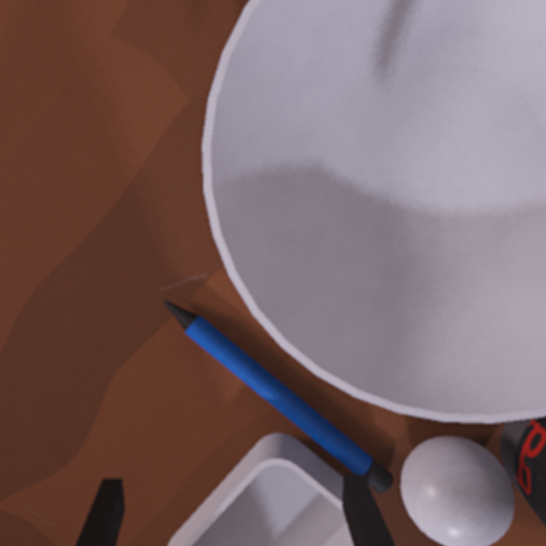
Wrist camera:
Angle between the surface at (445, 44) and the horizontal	3°
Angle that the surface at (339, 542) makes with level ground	89°
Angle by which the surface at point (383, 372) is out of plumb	36°
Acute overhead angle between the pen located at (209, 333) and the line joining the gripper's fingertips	40°
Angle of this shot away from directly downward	10°
